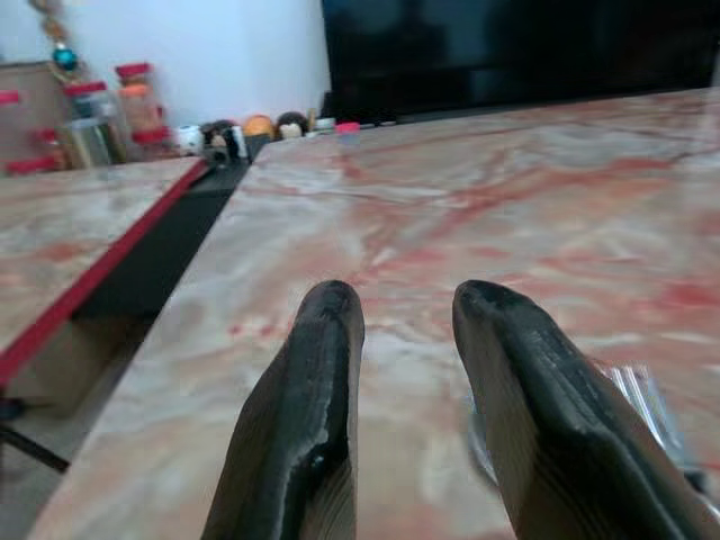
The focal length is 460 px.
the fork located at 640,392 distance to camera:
8 in.
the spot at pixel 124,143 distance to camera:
49 in.
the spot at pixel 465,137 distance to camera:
28 in.
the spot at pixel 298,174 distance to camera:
24 in.
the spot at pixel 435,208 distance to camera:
18 in.
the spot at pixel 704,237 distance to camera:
13 in.
